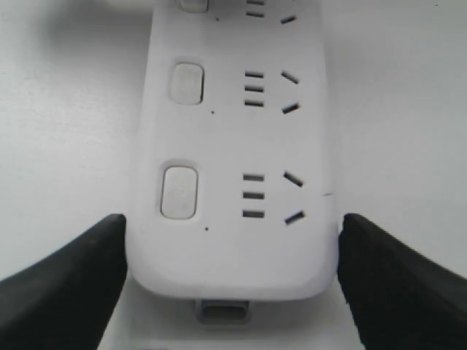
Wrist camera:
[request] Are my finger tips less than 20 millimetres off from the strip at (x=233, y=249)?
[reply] Yep.
